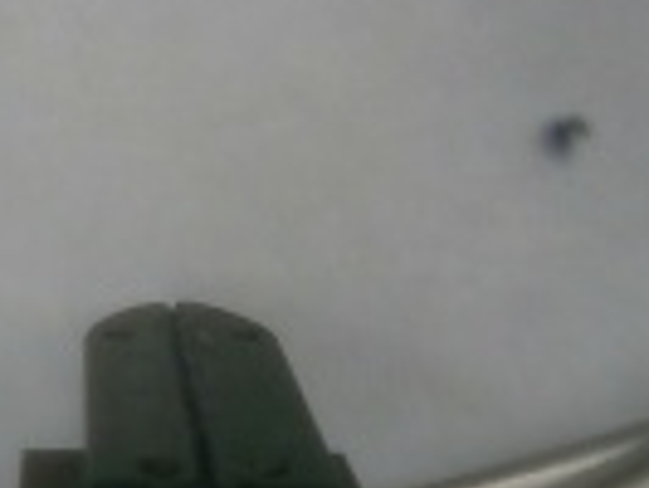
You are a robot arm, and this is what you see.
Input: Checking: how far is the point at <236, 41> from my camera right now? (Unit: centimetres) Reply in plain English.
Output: Measured from the camera, the point at <236, 41> is 11.8 centimetres away.
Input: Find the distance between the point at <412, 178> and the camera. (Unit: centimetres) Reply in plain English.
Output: The estimated depth of the point at <412, 178> from the camera is 11.7 centimetres.
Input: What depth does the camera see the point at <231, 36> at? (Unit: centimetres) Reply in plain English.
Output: The depth at the point at <231, 36> is 11.8 centimetres.
